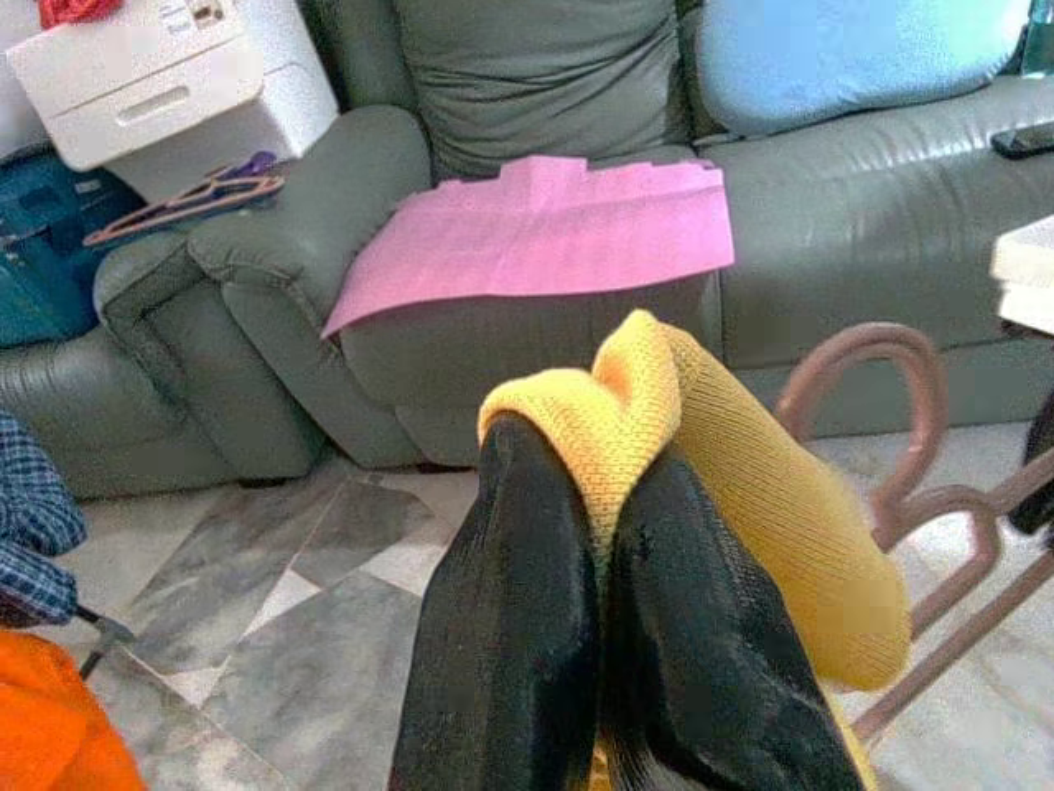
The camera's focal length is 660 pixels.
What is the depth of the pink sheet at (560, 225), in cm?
102.0
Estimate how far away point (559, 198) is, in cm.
106.8
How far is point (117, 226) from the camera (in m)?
1.097
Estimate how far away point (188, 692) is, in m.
1.059
